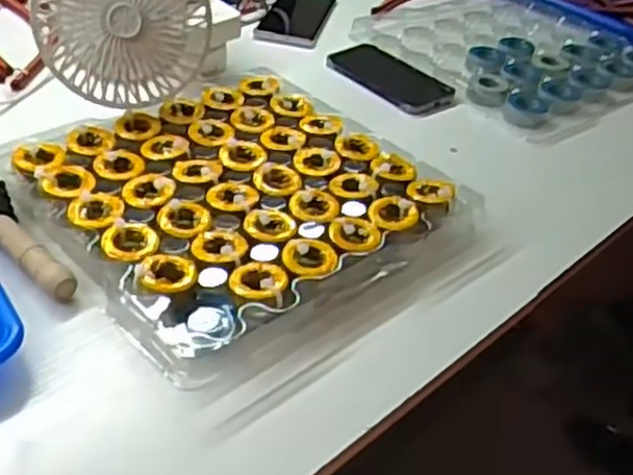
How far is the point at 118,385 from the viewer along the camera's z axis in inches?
20.05

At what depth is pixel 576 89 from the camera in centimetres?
85.4

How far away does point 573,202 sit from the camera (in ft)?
2.310

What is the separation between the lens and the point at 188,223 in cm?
58.6

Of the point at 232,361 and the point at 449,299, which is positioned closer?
the point at 232,361

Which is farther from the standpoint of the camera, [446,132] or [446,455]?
[446,455]

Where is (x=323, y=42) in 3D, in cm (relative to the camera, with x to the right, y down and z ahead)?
(0.8, -23.5, 93.6)

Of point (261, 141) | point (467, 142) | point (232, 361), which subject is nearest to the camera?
point (232, 361)

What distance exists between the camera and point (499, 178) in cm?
73.9

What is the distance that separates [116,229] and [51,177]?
0.086 m

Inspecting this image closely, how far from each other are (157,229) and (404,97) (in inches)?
14.18

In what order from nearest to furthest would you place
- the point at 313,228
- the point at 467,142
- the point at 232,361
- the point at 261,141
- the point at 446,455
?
the point at 232,361 < the point at 313,228 < the point at 261,141 < the point at 467,142 < the point at 446,455

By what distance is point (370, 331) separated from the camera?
56.4cm

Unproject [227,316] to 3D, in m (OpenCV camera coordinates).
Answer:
(-0.060, 0.053, 0.526)

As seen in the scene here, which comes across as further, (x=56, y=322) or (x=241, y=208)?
(x=241, y=208)

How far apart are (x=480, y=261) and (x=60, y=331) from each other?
322mm

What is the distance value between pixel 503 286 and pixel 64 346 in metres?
0.325

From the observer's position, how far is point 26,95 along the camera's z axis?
0.784 meters

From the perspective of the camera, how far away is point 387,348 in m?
0.548

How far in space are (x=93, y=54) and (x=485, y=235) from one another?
14.89 inches

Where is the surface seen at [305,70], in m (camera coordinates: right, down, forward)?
(-0.012, -0.184, 0.858)

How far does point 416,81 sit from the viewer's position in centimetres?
87.0

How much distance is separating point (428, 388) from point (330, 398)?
67 millimetres
